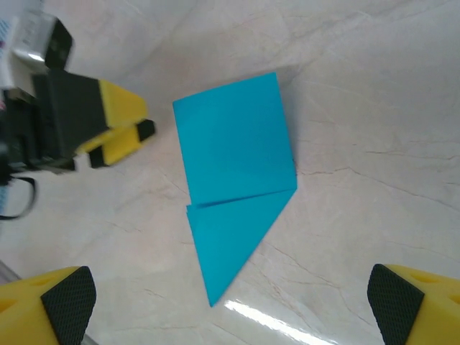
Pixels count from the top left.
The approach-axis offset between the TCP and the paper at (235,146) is 16 cm.
